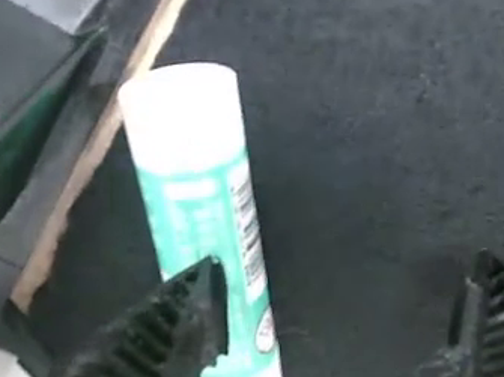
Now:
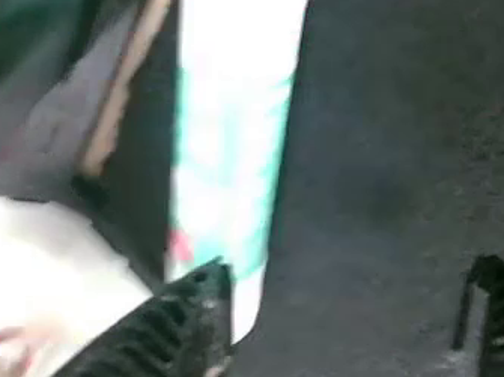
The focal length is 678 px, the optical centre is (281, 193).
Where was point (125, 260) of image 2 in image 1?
out of view
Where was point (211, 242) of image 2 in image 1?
hidden
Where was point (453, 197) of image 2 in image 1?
[387, 309]
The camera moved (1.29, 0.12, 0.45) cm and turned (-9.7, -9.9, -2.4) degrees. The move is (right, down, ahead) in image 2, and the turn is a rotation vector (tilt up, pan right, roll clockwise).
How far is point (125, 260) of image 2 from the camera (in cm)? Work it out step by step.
Same point in image 1: out of view, so can't triangulate
Depth: about 17.3 cm
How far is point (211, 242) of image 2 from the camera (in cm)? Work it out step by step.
Same point in image 1: hidden, so can't triangulate
Depth: about 14.9 cm
